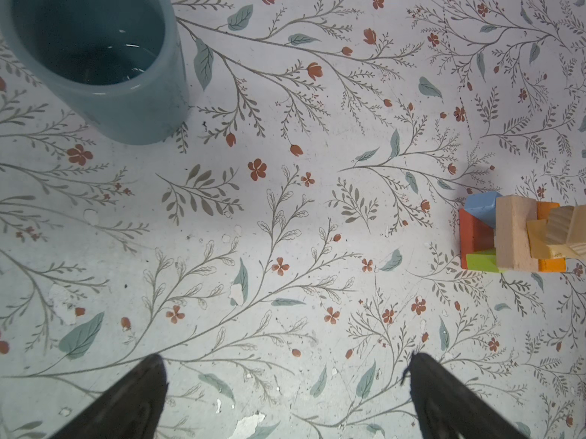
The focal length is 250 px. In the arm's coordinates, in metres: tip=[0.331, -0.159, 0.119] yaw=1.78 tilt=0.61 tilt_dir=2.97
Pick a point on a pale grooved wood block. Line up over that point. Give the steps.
Pale grooved wood block: at (577, 234)
Spot straight below the gripper: (252, 304)
Error right in the picture ≈ 0.217 m
Error up in the picture ≈ 0.050 m
Picture right, in the arm's axes = (cos(yaw), sin(yaw)) = (cos(1.78), sin(1.78)) = (-0.208, 0.978)
Picture up, in the arm's axes = (-sin(yaw), cos(yaw)) = (-0.978, -0.208)
Move = error right * picture right + error up * picture up = 0.217 * (-0.208, 0.978) + 0.050 * (-0.978, -0.208) = (-0.094, 0.202) m
New position = tip + move = (0.331, -0.159) + (-0.094, 0.202) = (0.237, 0.043) m
Length of the move = sqrt((-0.094)^2 + 0.202^2) = 0.223 m
Already lined up (within 0.02 m)? 0.223 >= 0.02, so no
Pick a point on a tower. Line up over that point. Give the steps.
Tower: at (510, 234)
Spot straight below the gripper: (252, 304)
Error right in the picture ≈ 0.208 m
Error up in the picture ≈ 0.052 m
Picture right, in the arm's axes = (cos(yaw), sin(yaw)) = (cos(1.78), sin(1.78)) = (-0.208, 0.978)
Picture up, in the arm's axes = (-sin(yaw), cos(yaw)) = (-0.978, -0.208)
Move = error right * picture right + error up * picture up = 0.208 * (-0.208, 0.978) + 0.052 * (-0.978, -0.208) = (-0.094, 0.193) m
New position = tip + move = (0.331, -0.159) + (-0.094, 0.193) = (0.237, 0.034) m
Length of the move = sqrt((-0.094)^2 + 0.193^2) = 0.215 m
Already lined up (within 0.02 m)? 0.215 >= 0.02, so no
